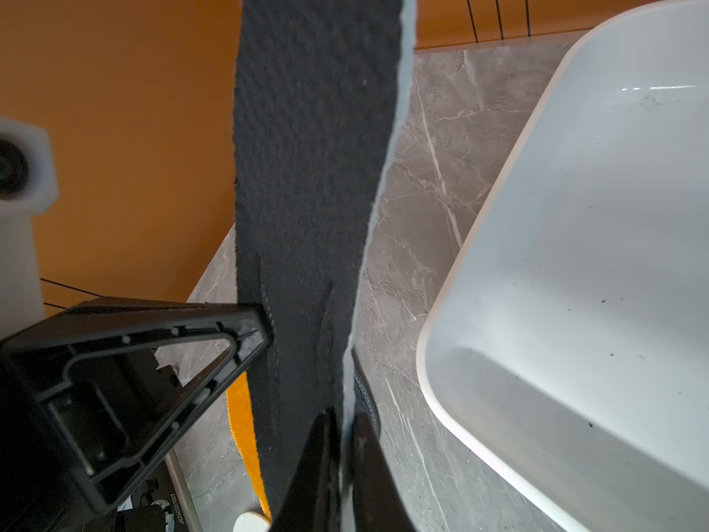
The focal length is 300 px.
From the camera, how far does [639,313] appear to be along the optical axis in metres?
0.234

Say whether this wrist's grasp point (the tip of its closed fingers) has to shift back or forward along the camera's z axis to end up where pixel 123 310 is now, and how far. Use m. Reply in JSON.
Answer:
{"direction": "forward", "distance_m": 0.019}

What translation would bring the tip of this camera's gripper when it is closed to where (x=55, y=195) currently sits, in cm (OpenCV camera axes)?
(-12.0, -7.6, 2.1)

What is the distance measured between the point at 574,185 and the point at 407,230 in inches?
6.67

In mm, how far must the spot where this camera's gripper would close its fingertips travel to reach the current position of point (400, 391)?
228

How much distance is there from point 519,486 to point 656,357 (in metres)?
0.140

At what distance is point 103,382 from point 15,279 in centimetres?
5.2

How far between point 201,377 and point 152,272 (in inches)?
21.97

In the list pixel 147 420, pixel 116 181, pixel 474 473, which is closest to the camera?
pixel 147 420

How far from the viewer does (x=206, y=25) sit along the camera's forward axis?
0.501 metres

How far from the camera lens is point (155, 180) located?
519mm

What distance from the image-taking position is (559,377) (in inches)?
9.61

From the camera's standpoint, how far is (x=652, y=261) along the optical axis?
0.241 m

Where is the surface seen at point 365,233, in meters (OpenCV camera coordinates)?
(0.002, -0.007, 0.067)

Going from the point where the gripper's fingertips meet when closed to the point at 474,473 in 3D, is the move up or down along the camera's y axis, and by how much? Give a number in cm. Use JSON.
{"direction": "down", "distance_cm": 11.1}

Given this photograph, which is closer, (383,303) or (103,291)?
(383,303)

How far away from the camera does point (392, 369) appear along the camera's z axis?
32.0cm

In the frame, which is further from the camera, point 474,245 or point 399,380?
point 399,380

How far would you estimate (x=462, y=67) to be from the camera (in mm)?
430

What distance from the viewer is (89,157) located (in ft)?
1.486

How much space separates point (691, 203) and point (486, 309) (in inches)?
6.57

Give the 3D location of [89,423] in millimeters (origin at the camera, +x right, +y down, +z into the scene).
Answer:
(-92, 51, 100)

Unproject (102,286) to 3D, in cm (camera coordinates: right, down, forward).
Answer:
(-45.7, 3.4, 52.0)

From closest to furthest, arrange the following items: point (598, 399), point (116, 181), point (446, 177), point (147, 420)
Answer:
point (147, 420)
point (598, 399)
point (446, 177)
point (116, 181)

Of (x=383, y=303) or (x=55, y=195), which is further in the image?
(x=383, y=303)

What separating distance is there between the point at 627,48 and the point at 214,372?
1.289 ft

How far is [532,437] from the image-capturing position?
23.5cm
